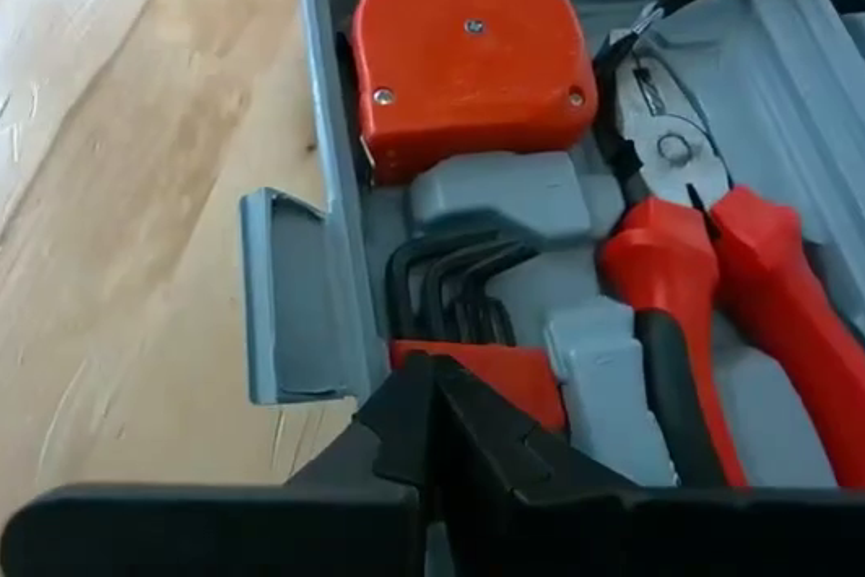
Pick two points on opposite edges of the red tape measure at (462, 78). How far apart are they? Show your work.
True span ≈ 6.0 cm
Edges: (358, 90), (591, 64)
Apparent span = sqrt((591 - 358)^2 + (90 - 64)^2) = 234 px
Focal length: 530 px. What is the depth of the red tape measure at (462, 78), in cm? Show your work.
Distance = focal length * true span / apparent span = 530 * 6.0 / 234 = 13.6 cm
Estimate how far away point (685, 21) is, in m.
0.152
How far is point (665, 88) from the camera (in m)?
0.145
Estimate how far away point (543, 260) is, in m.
0.133
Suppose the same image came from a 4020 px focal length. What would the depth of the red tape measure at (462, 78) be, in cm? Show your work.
Distance = focal length * true span / apparent span = 4020 * 6.0 / 234 = 103.1 cm
